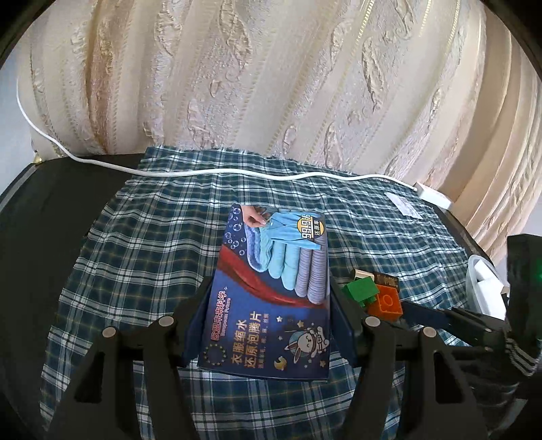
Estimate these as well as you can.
Find the distance between point (375,254) and the camera. Measure in inches. A rough figure will do. Answer: approximately 9 in
Taking point (251,403) as the closer one, how much farther is point (303,60), in inches? A rough figure will do. Answer: approximately 5 in
Along the viewing direction, how far away is point (152,103), in inches? A rough figure will do. Answer: approximately 10 in
